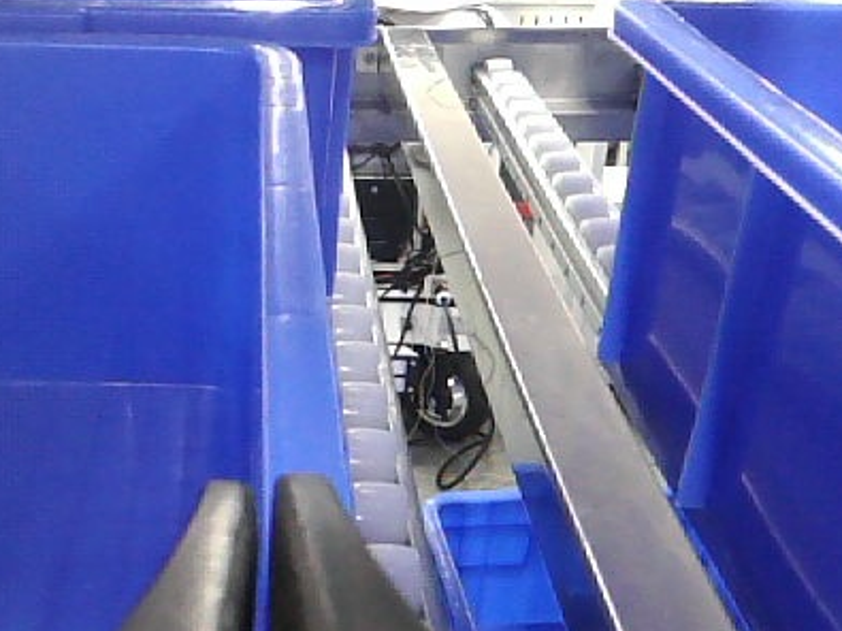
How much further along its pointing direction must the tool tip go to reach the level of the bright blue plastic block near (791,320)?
Something like 19.7 centimeters.
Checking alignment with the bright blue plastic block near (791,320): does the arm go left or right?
From what I can see, right.
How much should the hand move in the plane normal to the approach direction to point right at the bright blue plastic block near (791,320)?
It's 16.5 centimeters to the right and 5.8 centimeters down.
